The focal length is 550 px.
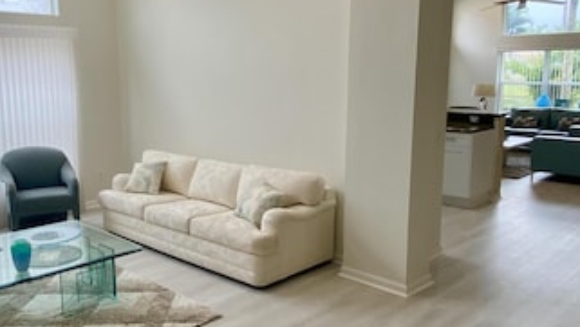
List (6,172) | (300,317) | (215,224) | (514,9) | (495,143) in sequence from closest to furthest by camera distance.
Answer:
(300,317) < (215,224) < (6,172) < (495,143) < (514,9)

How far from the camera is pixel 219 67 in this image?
5.46 meters

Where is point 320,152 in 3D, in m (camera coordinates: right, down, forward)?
(0.24, -0.09, 4.74)

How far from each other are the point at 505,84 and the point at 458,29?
1.60 meters

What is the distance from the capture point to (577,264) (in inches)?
192

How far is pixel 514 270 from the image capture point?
186 inches

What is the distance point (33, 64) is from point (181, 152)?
6.10 ft

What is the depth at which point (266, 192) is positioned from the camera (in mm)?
4428

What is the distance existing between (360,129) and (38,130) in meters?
3.66

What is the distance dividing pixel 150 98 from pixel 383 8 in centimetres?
322

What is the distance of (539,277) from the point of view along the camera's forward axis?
15.0 ft

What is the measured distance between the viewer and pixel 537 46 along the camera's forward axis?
12.1m

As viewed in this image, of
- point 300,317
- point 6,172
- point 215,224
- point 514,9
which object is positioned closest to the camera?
point 300,317

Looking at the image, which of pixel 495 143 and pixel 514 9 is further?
pixel 514 9

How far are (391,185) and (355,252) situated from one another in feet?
2.10

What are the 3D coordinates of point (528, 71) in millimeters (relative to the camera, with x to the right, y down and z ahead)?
(5031, -1977, 12457)

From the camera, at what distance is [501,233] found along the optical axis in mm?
5741

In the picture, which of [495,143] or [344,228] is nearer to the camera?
[344,228]

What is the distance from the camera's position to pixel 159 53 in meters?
6.04

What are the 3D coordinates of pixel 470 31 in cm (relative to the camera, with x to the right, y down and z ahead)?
(397, -295, 1287)

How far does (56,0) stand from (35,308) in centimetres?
362

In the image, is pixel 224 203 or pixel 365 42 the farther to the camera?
pixel 224 203

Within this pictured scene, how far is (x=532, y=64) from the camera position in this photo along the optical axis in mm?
12382
